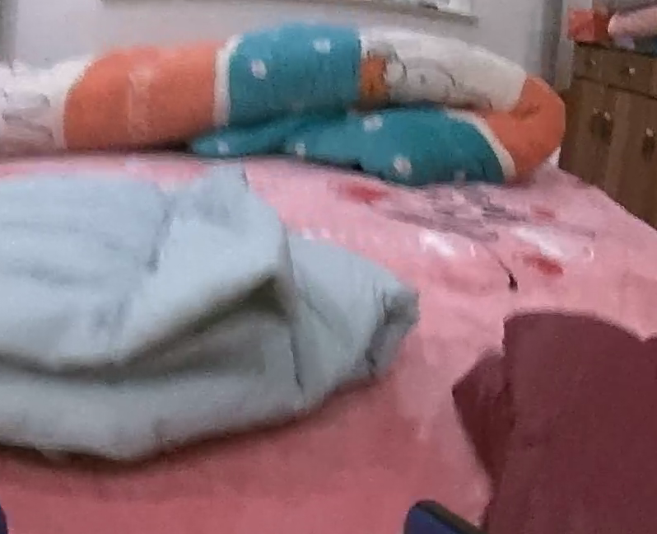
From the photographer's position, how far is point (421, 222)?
2.150 feet

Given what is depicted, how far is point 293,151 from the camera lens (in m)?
0.88

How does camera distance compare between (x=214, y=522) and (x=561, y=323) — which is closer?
(x=214, y=522)

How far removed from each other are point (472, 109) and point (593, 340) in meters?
0.65

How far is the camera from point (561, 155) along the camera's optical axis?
7.083 ft

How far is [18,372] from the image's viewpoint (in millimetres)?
244

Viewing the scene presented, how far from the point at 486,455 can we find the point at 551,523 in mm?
112

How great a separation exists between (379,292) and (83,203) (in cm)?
18.2

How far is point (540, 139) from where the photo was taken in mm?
888

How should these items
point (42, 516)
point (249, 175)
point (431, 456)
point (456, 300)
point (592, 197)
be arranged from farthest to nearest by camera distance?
point (592, 197) > point (249, 175) > point (456, 300) > point (431, 456) > point (42, 516)

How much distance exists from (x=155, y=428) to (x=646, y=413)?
0.744 ft

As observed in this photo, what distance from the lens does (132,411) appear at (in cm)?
25.3

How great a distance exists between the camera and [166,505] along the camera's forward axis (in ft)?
0.84

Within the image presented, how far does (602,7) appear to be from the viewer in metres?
1.75

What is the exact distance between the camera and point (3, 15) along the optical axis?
2.06 metres

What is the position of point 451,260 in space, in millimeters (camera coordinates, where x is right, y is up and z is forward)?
(115, 8, 565)

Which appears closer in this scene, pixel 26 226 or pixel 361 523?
pixel 361 523

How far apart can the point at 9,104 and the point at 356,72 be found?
20.08 inches

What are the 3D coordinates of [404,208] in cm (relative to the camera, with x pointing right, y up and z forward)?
(8.7, 6.7, 69.0)

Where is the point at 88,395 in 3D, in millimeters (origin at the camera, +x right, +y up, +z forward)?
(-104, -55, 248)

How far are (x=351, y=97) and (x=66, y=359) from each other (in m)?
0.72

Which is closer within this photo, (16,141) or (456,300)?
(456,300)

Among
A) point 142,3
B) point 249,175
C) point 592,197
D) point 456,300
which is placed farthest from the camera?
point 142,3
